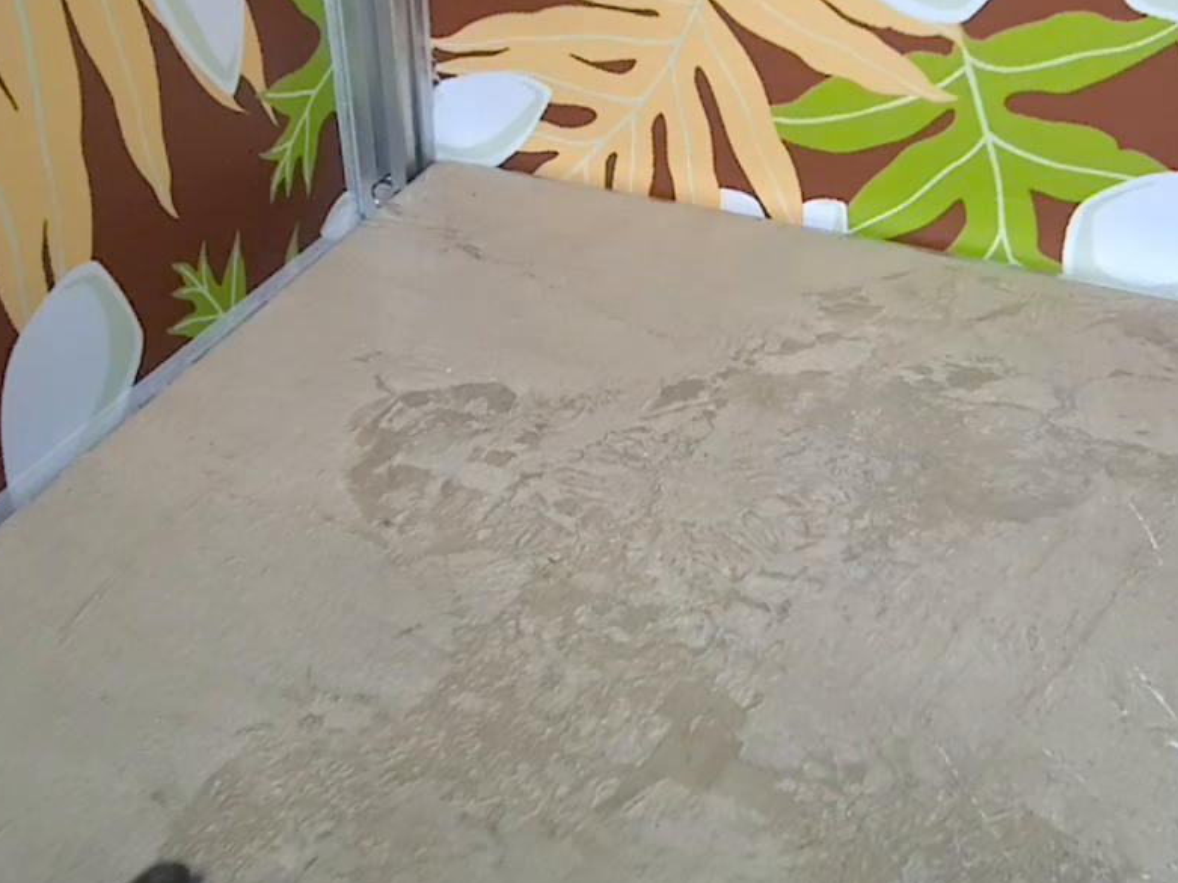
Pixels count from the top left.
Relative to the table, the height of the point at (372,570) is 0 centimetres.
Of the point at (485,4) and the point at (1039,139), the point at (1039,139) is lower.
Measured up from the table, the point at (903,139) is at 3 centimetres.
